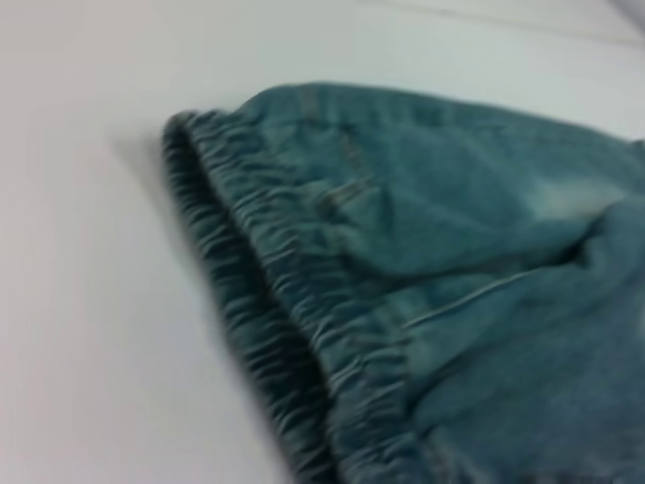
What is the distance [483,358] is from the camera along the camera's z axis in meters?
0.295

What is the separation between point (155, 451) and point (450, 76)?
0.400 meters

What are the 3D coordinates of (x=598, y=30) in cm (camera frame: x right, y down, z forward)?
(36.0, -27.3, 79.0)

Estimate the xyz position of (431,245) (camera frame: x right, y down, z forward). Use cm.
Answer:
(5.9, 0.0, 31.4)

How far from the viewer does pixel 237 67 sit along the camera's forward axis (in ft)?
1.248

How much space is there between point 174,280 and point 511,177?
271mm

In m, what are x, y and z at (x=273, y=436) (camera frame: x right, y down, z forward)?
(-0.016, 0.073, 0.236)

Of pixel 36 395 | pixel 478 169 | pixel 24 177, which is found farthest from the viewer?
pixel 478 169

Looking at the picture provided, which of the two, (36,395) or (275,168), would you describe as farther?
(275,168)

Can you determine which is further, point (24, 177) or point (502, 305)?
point (502, 305)

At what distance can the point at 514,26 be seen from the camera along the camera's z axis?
0.660 meters

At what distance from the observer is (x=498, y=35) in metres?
0.619

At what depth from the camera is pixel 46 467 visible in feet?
0.641

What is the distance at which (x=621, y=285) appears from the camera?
360mm

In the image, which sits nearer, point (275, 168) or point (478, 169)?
point (275, 168)

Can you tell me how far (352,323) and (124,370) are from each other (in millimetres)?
94

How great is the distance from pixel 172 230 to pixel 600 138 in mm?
427

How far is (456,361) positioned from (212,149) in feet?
0.498

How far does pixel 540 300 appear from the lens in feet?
1.085

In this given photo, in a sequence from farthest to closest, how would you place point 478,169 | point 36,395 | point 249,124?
point 478,169 → point 249,124 → point 36,395

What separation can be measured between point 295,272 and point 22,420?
120mm

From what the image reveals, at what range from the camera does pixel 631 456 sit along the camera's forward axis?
0.307 meters

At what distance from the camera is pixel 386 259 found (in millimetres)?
296
